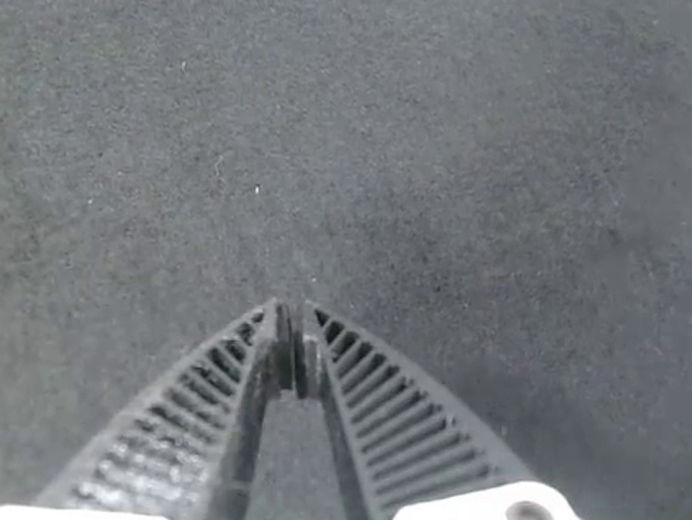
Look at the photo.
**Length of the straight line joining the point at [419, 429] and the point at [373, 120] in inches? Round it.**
4

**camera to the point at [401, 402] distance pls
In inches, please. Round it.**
4

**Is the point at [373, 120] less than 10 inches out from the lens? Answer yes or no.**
Yes.

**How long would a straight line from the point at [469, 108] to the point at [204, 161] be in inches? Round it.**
3

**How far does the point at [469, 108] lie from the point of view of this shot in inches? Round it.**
7

